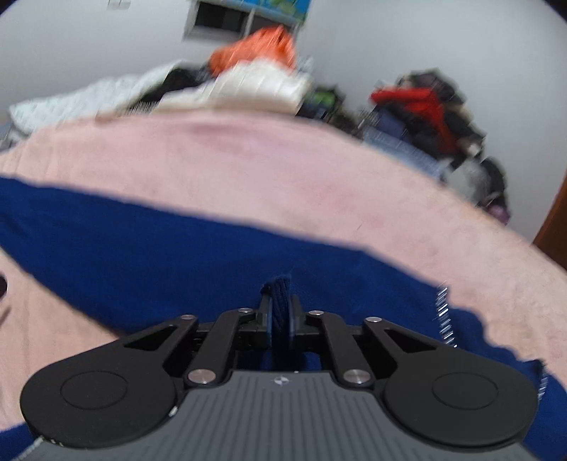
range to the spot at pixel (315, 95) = 229.1 cm
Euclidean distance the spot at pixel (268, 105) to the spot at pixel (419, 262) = 62.6 cm
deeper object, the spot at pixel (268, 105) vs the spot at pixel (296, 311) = the spot at pixel (268, 105)
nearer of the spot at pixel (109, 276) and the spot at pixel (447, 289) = the spot at pixel (109, 276)
